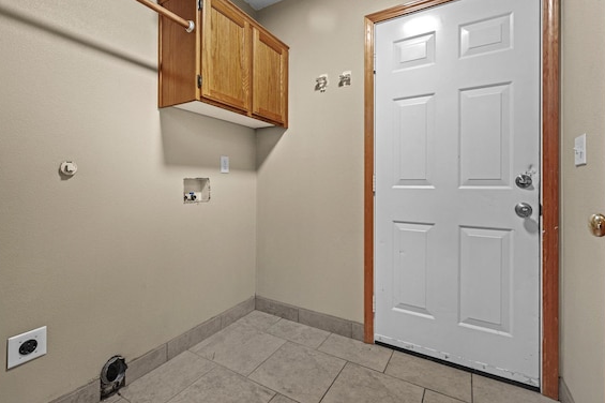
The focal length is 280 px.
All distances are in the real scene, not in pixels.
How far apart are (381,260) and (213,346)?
4.14 ft

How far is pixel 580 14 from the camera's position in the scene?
117 cm

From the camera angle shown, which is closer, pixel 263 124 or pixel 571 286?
pixel 571 286

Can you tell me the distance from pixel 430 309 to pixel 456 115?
118 centimetres

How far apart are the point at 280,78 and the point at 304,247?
1.33m

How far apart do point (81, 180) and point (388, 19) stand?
2019 millimetres

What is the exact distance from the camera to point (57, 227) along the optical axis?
49.5 inches

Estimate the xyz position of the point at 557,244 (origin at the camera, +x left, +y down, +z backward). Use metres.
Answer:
(-1.29, 0.22, -1.43)

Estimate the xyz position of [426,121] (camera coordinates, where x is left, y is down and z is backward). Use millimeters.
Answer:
(-770, -498, -1716)

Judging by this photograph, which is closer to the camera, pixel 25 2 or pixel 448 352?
pixel 25 2

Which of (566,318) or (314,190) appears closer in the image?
(566,318)

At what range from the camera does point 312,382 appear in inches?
61.4

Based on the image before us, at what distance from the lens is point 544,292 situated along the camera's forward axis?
57.2 inches

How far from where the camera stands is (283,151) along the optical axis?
7.44 feet

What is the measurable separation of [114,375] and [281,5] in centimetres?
274

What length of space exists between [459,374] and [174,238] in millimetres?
1875

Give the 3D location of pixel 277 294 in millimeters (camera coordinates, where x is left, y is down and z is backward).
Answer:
(205, 766, -2336)

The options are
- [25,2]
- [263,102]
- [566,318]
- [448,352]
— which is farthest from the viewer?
[263,102]

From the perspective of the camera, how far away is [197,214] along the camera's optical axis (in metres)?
1.92

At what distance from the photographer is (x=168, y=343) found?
1741mm

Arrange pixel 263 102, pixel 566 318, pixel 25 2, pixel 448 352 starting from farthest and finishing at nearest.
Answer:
pixel 263 102 > pixel 448 352 > pixel 566 318 > pixel 25 2

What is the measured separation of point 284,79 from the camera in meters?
2.17

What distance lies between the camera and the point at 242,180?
229cm
